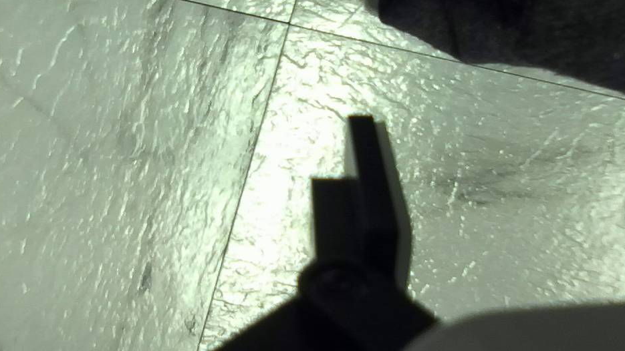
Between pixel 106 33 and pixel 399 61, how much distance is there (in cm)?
11.2

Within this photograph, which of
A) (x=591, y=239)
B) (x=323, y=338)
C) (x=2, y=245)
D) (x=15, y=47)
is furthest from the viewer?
(x=591, y=239)

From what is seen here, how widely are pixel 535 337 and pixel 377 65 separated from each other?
0.212m

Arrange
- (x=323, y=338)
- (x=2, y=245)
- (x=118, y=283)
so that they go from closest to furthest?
1. (x=323, y=338)
2. (x=2, y=245)
3. (x=118, y=283)

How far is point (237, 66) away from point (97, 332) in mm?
118

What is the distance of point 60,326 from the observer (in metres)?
0.272

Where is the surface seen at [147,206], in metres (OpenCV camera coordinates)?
(-0.061, 0.011, 0.266)

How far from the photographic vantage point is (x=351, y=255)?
0.372ft

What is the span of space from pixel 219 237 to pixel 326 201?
161 mm

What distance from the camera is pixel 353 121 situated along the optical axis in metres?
0.137

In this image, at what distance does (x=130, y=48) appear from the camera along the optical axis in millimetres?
239

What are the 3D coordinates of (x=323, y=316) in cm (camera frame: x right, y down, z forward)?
(0.1, 1.9, 9.8)

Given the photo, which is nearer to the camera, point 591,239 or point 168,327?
point 168,327

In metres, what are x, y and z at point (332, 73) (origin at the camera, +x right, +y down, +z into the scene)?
(0.007, -0.039, 0.272)

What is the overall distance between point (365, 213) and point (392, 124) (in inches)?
7.23

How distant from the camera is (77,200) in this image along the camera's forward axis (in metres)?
0.254

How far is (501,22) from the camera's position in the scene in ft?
0.783

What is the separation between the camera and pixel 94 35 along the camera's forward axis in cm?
23.3

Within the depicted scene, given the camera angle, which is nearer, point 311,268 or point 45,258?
point 311,268

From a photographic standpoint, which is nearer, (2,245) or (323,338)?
(323,338)

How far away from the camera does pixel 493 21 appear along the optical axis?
0.240 metres

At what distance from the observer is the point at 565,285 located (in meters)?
0.369

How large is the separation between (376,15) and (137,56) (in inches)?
3.52
